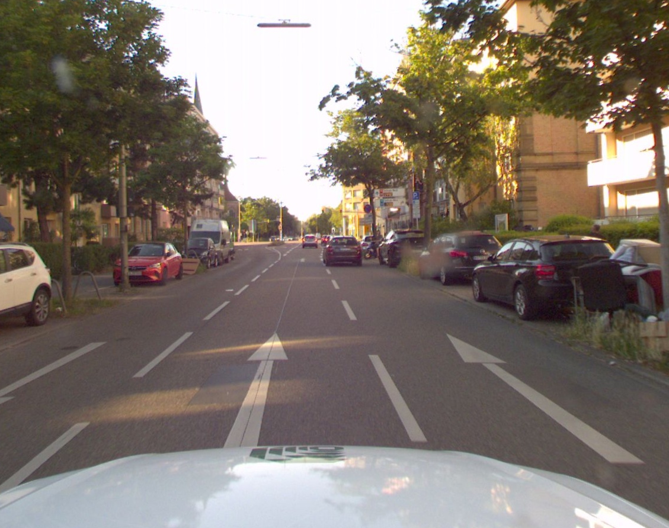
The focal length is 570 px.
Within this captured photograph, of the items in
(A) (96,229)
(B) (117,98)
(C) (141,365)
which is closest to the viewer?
(C) (141,365)

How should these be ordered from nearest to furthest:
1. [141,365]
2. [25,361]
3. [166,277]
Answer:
[141,365], [25,361], [166,277]

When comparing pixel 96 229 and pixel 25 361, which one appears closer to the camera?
pixel 25 361

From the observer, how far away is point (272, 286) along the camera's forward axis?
1728cm

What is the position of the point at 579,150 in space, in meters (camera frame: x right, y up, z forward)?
(14.65, 6.86, 35.81)

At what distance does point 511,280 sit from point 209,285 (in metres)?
11.3

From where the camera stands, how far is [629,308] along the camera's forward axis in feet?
25.7

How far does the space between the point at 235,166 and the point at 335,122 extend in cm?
1157

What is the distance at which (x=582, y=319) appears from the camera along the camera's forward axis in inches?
345

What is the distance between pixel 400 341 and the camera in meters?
8.30

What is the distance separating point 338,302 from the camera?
1309cm

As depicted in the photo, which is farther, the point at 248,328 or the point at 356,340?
the point at 248,328

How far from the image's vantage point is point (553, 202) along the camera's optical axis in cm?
3578

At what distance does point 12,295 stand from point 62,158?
14.3 ft

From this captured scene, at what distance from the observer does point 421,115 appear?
68.9ft

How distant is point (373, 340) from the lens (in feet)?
27.8

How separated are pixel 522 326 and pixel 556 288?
0.85 m

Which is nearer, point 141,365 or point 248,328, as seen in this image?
point 141,365

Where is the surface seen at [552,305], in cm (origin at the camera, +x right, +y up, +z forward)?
(350, -65, 976)

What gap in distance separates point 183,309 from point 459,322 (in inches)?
235

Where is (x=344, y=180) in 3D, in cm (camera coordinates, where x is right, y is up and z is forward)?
(50, 521, 3613)

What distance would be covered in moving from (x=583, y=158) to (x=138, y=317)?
31533 millimetres

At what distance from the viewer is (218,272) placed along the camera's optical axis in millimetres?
26499
